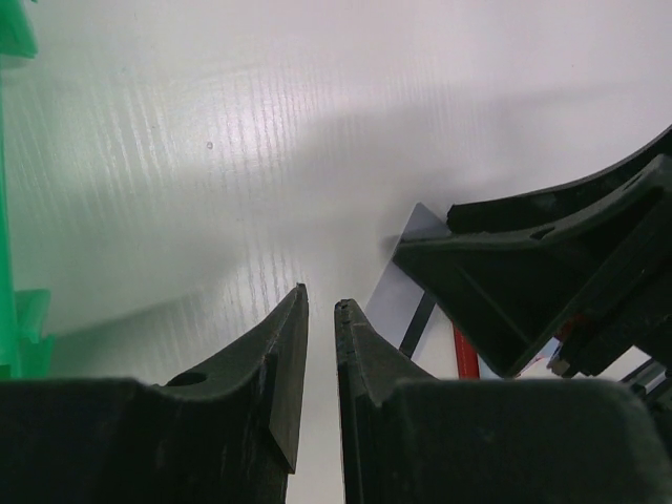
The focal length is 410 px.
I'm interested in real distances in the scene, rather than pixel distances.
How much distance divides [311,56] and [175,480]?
0.194 m

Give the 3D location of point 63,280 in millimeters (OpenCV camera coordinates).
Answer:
(-105, 9, 155)

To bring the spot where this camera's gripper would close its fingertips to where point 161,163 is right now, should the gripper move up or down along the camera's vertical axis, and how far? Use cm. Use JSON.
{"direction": "up", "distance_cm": 5.7}

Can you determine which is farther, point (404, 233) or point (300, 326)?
point (404, 233)

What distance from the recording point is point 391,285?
0.237 m

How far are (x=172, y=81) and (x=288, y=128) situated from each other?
2.09 inches

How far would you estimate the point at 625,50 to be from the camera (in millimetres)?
340

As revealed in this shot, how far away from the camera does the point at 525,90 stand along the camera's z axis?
11.01 inches

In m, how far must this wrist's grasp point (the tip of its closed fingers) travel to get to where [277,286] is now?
0.057

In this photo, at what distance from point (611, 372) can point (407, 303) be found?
277 mm

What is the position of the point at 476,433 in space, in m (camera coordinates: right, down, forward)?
(0.010, 0.013, 0.031)

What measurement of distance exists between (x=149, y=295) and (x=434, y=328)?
16.7 centimetres

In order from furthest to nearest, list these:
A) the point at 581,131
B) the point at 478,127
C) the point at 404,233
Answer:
the point at 581,131
the point at 478,127
the point at 404,233

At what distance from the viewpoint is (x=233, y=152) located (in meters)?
0.182

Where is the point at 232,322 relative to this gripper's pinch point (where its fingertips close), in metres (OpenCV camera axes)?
(-0.043, 0.012, 0.042)

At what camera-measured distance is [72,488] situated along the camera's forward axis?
29 mm

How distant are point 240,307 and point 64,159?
0.092m

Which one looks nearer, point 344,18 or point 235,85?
point 235,85

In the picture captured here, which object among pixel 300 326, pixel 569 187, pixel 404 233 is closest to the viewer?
pixel 300 326

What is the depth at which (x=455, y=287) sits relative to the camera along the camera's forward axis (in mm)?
190

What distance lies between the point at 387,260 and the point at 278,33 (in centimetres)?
12.8

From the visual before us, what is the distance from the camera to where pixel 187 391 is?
0.067 metres

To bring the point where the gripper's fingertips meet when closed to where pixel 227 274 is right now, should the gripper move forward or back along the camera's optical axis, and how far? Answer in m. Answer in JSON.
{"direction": "forward", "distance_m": 0.038}

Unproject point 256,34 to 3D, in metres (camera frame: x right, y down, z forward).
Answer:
(-0.037, -0.099, 0.182)

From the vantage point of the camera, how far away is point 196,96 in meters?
0.172

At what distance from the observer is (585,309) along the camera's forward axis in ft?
0.467
